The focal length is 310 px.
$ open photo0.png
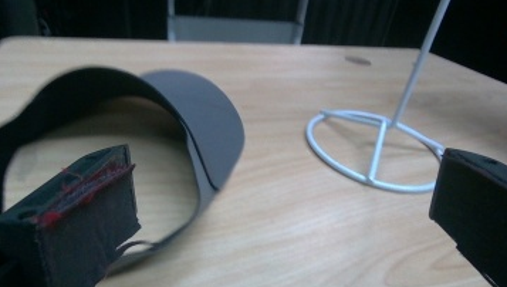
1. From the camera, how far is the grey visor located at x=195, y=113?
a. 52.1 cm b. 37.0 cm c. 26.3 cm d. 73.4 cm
c. 26.3 cm
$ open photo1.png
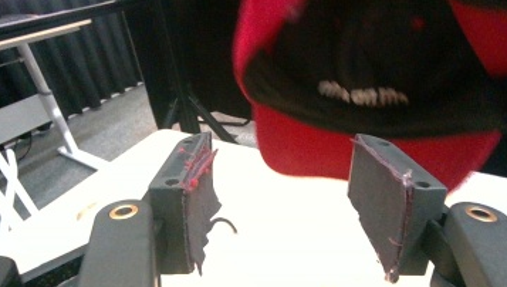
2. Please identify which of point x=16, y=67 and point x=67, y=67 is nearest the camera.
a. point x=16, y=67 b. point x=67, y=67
a. point x=16, y=67
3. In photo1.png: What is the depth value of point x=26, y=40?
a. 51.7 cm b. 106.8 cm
b. 106.8 cm
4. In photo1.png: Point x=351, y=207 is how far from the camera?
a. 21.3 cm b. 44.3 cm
b. 44.3 cm
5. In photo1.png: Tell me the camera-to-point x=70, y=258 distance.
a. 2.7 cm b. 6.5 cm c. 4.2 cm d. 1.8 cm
b. 6.5 cm
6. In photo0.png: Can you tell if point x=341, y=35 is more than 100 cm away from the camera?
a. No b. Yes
b. Yes
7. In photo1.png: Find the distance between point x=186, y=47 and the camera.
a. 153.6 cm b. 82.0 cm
a. 153.6 cm
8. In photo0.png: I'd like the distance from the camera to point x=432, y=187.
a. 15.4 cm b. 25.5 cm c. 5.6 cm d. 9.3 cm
b. 25.5 cm
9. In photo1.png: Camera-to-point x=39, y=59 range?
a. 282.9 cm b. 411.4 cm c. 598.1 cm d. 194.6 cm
d. 194.6 cm
